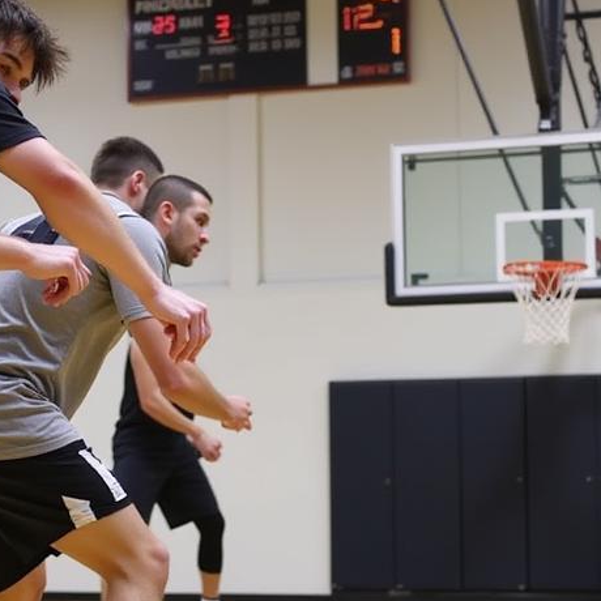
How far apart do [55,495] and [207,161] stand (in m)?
12.9

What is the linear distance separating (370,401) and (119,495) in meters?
11.9

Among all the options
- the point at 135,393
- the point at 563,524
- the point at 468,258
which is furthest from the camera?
the point at 563,524

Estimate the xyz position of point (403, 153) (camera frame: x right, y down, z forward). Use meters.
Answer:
(0.76, -1.10, 13.03)

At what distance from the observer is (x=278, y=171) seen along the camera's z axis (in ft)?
54.0

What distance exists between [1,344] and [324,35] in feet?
41.2

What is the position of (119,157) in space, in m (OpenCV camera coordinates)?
(-0.49, -0.39, 4.68)

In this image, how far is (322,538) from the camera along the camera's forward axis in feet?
52.5

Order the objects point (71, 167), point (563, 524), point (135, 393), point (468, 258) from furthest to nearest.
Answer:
point (563, 524) > point (468, 258) > point (135, 393) > point (71, 167)

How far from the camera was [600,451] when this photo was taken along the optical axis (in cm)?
1528

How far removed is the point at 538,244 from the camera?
1244 cm

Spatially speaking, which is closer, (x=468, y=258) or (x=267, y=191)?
(x=468, y=258)

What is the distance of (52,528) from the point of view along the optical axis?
3.95 meters

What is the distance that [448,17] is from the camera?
13.7 meters

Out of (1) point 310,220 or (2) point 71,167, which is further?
(1) point 310,220

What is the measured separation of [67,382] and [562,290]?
876 cm

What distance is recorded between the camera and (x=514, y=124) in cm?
1583

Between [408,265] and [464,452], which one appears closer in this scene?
[408,265]

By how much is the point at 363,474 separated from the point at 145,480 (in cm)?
643

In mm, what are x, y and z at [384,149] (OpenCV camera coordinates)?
(777, -1399, 16199)

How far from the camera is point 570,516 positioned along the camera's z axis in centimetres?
1531

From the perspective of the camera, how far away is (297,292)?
53.5ft

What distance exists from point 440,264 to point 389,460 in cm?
345
